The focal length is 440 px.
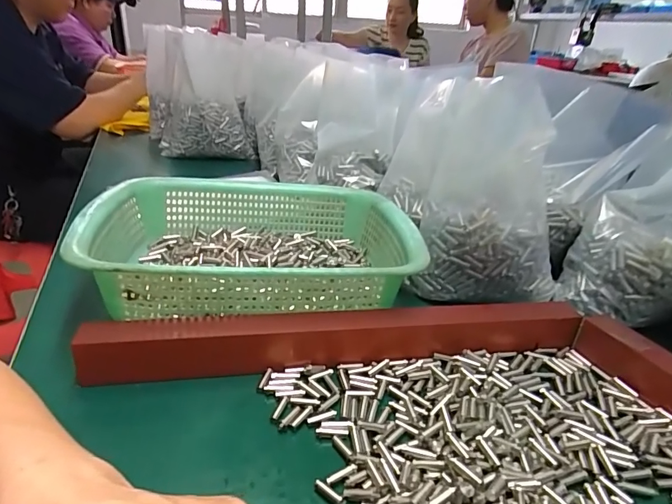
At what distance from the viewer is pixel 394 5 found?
210.1cm

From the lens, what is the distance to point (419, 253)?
0.384 meters

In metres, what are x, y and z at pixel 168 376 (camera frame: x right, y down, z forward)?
(-0.123, 0.092, 0.322)

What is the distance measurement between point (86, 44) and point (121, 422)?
2136mm

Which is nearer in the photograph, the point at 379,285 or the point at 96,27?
the point at 379,285

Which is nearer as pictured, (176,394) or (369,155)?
(176,394)

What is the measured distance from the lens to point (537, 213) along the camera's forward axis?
44.3 centimetres

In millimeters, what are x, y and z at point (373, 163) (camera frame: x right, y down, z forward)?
(50, -118, 582)

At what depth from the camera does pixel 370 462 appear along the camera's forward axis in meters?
0.261

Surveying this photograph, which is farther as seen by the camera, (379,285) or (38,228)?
(38,228)

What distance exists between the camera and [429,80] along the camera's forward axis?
0.565 meters

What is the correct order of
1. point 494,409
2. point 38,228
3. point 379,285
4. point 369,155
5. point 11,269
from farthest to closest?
point 11,269 → point 38,228 → point 369,155 → point 379,285 → point 494,409

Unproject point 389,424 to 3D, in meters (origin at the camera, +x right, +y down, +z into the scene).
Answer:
(0.036, 0.116, 0.294)

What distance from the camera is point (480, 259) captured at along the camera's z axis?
406 mm

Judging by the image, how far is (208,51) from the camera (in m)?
0.862

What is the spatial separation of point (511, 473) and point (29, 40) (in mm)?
1205

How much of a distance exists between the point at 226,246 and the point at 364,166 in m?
0.234

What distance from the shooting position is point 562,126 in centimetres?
50.4

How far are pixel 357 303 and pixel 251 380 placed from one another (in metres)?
0.107

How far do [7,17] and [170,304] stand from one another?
1000 mm

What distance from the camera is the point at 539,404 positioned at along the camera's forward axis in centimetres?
32.1

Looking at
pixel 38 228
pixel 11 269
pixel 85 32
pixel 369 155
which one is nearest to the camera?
pixel 369 155

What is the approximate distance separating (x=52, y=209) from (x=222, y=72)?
599mm
